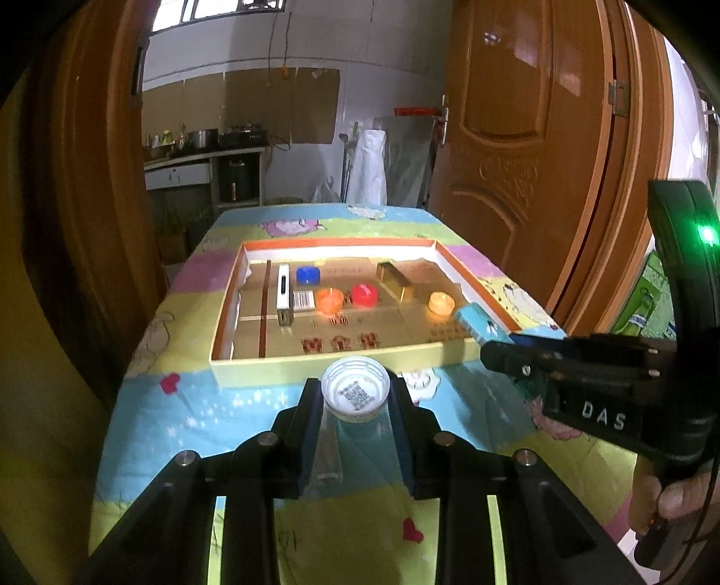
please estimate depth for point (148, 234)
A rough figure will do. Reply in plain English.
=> Roughly 25 centimetres from the viewpoint.
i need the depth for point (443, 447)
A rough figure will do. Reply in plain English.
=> About 7 centimetres from the camera.
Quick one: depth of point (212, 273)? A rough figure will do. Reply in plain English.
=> I'd say 34 centimetres.
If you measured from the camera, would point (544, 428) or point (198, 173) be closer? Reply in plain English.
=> Point (544, 428) sits closer.
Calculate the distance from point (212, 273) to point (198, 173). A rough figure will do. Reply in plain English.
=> My estimate is 148 centimetres.
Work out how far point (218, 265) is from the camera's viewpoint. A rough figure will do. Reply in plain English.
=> Estimated at 37 centimetres.
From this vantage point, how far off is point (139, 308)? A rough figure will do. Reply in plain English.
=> Close to 24 centimetres.
